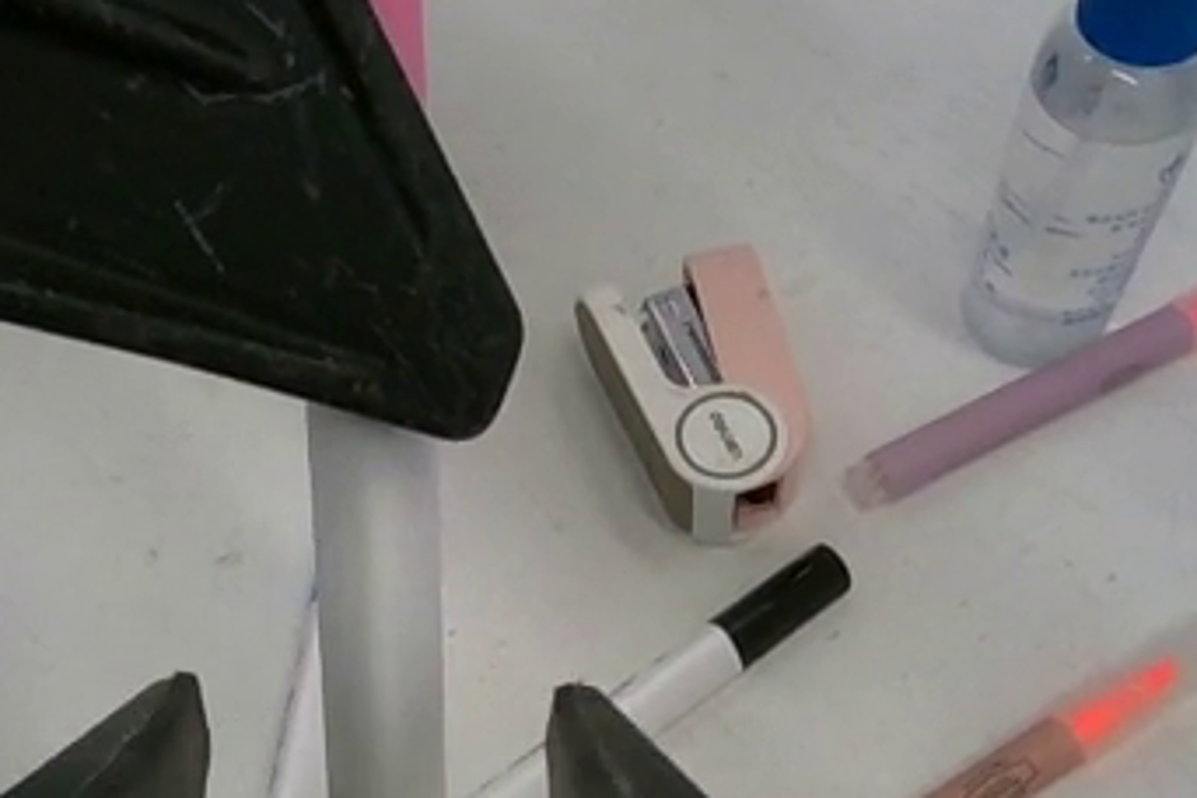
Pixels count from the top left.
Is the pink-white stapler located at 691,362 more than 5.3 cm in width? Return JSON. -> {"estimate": false}
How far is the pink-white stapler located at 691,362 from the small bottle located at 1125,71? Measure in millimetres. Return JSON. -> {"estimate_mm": 101}
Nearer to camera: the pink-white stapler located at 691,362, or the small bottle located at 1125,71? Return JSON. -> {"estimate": "small bottle"}
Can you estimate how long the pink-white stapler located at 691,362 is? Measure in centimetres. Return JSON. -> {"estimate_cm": 5.8}
